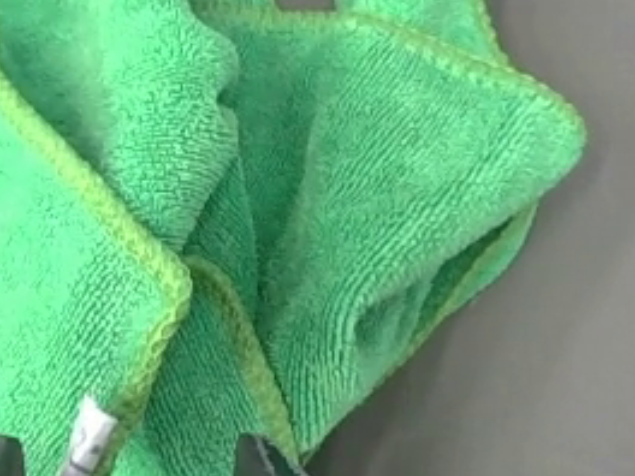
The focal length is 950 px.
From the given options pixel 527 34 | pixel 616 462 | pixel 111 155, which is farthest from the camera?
pixel 527 34

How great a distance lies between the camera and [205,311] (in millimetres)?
176

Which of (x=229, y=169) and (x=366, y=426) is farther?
(x=366, y=426)

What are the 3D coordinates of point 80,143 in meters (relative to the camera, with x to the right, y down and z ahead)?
(-0.047, -0.019, 0.186)

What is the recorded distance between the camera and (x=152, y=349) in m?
0.16

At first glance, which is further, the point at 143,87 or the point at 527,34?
the point at 527,34

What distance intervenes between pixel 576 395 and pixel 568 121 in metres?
0.06

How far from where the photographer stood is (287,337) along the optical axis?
0.18m

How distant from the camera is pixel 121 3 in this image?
7.84 inches

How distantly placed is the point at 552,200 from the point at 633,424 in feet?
0.17

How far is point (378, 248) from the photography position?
17.7 centimetres

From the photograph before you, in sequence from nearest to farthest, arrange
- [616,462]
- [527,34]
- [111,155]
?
[111,155]
[616,462]
[527,34]

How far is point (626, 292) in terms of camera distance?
0.21m

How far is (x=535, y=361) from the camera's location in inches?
8.48

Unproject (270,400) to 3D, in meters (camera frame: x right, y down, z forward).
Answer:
(-0.009, 0.030, 0.172)

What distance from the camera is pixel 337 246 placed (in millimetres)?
180

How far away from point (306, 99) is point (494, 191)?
0.05 metres

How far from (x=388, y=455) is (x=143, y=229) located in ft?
0.28

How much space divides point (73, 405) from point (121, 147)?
5.0 cm

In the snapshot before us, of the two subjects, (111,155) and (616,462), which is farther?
(616,462)

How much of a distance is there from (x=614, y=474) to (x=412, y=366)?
0.156ft

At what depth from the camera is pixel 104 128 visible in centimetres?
18.4

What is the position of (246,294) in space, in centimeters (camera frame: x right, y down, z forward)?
(-1.4, 1.1, 18.4)
